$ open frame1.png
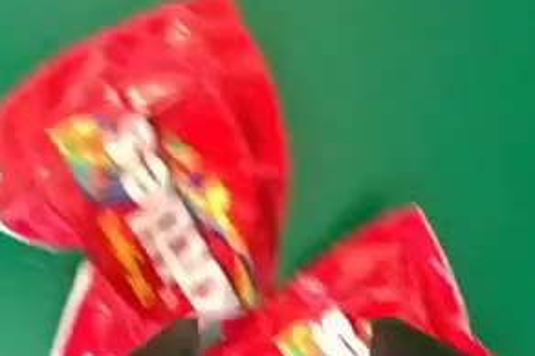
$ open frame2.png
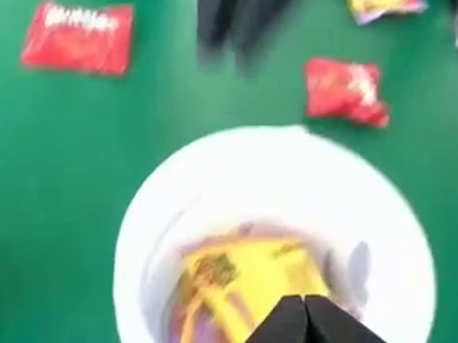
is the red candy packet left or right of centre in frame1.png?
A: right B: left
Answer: B
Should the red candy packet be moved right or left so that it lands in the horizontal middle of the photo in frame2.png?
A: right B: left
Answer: A
